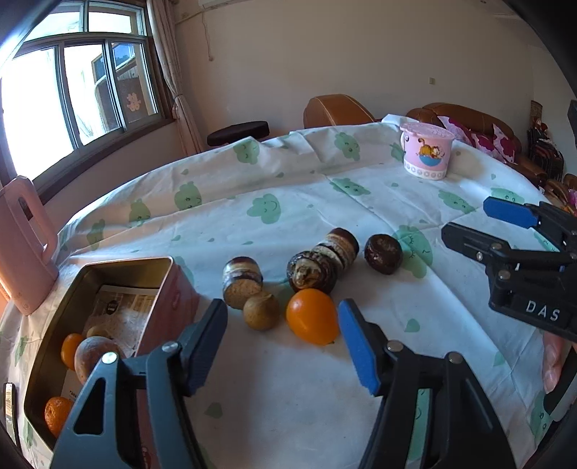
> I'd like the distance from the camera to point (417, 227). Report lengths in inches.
Roughly 8.3 in from the viewpoint.
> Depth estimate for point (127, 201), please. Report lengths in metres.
0.301 m from the camera.
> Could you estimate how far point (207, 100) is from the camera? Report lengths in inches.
It's roughly 75.3 in from the lens.
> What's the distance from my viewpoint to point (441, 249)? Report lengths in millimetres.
I'd say 183 mm.
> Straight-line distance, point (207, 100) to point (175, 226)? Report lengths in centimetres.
roughly 235.6 cm
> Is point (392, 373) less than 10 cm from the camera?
Yep.
